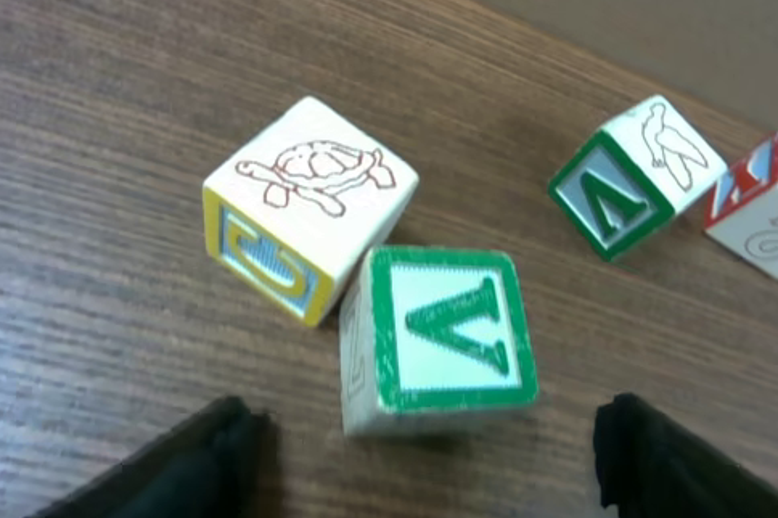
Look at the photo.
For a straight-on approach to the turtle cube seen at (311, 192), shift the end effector 22 millimetres left and 36 millimetres up.
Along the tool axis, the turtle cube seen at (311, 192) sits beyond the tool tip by 24 millimetres.
